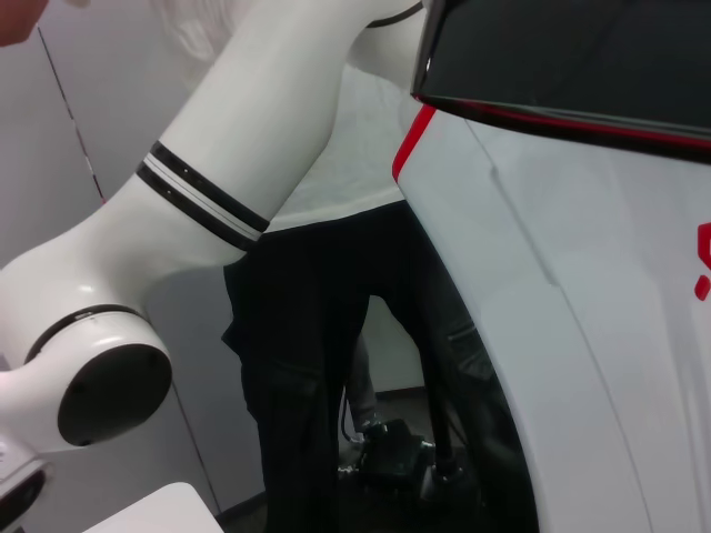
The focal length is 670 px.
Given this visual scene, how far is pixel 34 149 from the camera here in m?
0.910

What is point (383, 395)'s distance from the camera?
1.527m

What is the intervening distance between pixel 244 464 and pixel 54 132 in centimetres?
65.5

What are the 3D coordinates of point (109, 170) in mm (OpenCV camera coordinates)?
(-340, -141, 971)

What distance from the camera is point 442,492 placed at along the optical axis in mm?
1279

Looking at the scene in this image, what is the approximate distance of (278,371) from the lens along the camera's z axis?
89.8 cm

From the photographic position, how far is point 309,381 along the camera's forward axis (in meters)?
0.899

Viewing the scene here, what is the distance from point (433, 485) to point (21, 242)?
0.840 metres

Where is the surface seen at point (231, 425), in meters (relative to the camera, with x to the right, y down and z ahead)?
(-0.204, 0.275, 1.192)

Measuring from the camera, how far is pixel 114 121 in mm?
959

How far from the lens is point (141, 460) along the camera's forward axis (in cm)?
107.5

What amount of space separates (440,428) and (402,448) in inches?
4.91

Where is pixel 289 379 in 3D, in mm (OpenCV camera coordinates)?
(-78, 146, 900)

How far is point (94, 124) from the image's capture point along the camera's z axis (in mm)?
948

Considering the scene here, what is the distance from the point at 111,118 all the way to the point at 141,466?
53.9 centimetres

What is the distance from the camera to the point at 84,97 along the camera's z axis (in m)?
0.933
